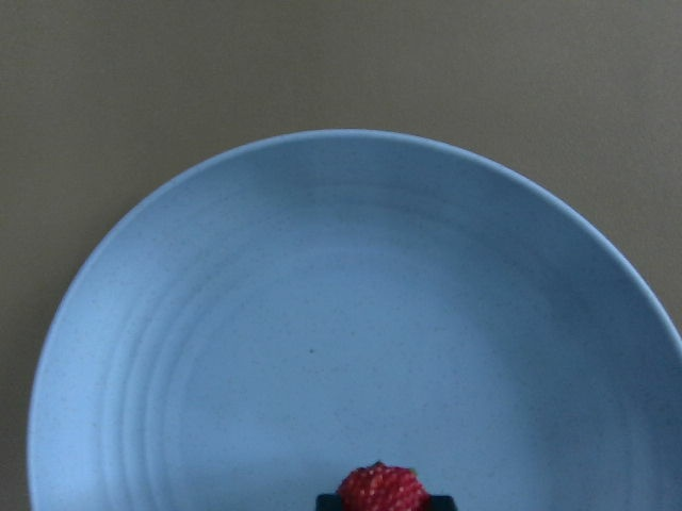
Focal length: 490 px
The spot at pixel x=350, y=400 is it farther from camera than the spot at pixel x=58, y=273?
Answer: no
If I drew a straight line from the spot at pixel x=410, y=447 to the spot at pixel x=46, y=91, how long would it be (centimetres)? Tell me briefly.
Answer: Around 20.9 centimetres.
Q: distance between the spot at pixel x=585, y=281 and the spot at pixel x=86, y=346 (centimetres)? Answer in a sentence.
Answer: It's about 17.0 centimetres.
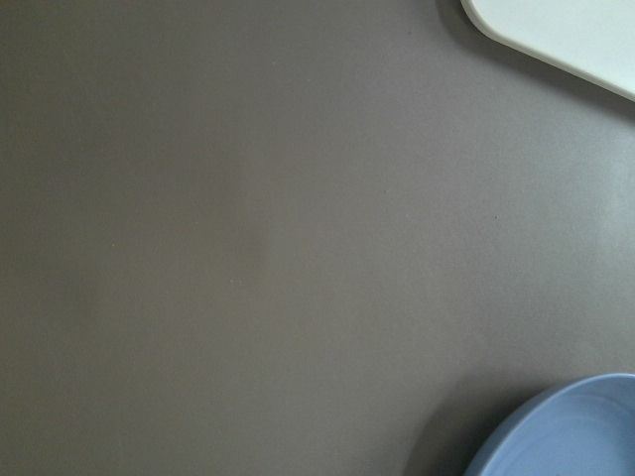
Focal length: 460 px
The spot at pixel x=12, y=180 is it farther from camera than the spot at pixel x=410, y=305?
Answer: no
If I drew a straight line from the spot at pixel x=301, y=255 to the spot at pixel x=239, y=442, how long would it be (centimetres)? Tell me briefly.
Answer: Around 9.8 centimetres.
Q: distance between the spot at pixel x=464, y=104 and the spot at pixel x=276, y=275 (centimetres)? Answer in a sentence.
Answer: It's about 14.7 centimetres.
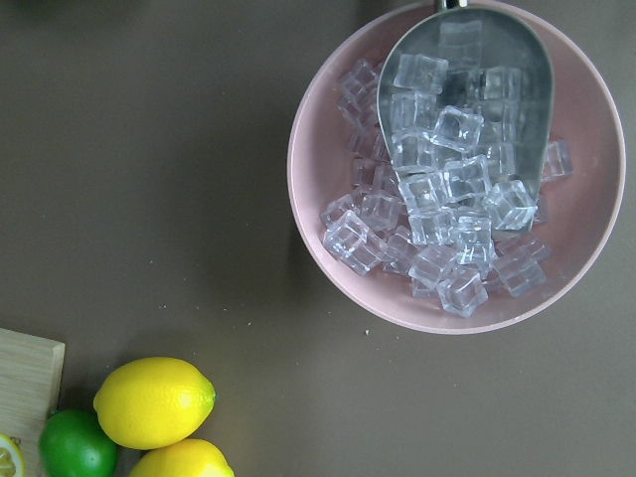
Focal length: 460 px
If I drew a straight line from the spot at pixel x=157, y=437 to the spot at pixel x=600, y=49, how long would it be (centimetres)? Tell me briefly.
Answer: Around 45.2 centimetres.
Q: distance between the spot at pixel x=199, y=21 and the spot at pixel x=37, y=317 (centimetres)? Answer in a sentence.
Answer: It's about 28.8 centimetres.
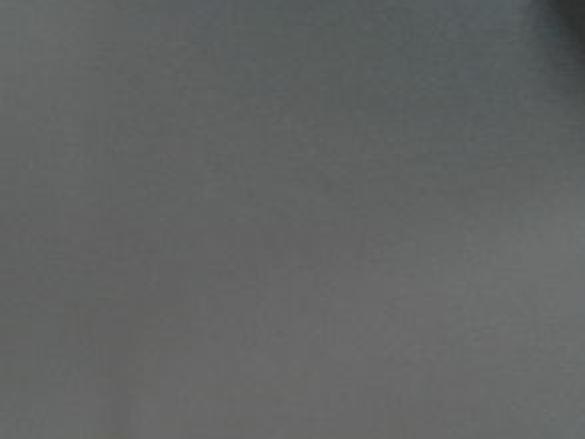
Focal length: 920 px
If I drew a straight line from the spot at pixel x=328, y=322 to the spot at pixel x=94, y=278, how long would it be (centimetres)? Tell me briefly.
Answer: Around 6.2 centimetres.
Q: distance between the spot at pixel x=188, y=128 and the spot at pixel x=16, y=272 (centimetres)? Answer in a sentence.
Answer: It's about 5.9 centimetres.
